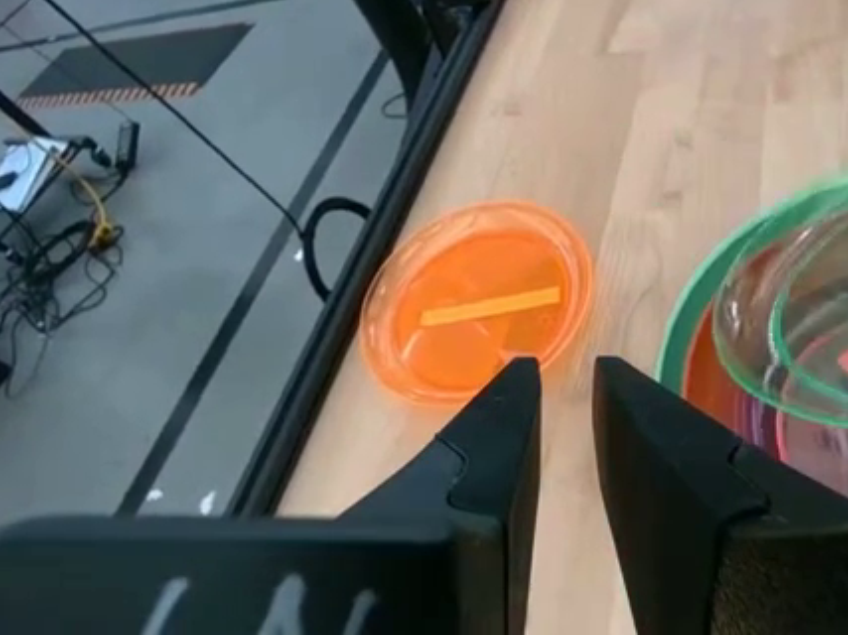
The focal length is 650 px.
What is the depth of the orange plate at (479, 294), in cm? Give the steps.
True size: about 15.9 cm
Opposite edges: (364, 347), (587, 252)
Apparent size = sqrt((587 - 364)^2 + (347 - 252)^2) = 242 px
Depth = focal length * true size / apparent size = 650 * 15.9 / 242 = 42.7 cm
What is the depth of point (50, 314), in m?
2.130
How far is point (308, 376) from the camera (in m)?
0.416
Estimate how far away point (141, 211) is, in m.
2.371
